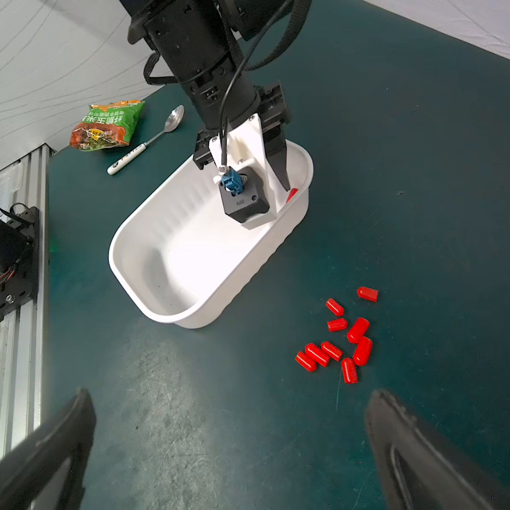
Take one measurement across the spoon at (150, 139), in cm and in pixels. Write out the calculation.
Physical size ≈ 18.8 cm
Opposite edges: (111, 175), (184, 110)
Apparent size = √((184 - 111)² + (175 - 110)²) = 98 px
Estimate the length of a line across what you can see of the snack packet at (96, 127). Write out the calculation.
Physical size ≈ 12.4 cm
Opposite edges: (73, 130), (136, 122)
Apparent size = √((136 - 73)² + (130 - 122)²) = 64 px
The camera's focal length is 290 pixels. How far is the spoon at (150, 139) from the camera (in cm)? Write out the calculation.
Distance from the camera = focal length · physical size / apparent size = 290 · 18.8 / 98 = 55.6 cm
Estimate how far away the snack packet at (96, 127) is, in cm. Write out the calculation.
Distance from the camera = focal length · physical size / apparent size = 290 · 12.4 / 64 = 56.2 cm
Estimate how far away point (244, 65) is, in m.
0.242
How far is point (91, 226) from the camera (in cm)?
49.6
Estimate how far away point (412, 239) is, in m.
0.321
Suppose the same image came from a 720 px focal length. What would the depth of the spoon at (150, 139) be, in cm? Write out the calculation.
Distance from the camera = focal length · physical size / apparent size = 720 · 18.8 / 98 = 138.1 cm
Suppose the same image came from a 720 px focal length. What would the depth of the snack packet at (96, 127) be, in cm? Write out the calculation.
Distance from the camera = focal length · physical size / apparent size = 720 · 12.4 / 64 = 139.5 cm
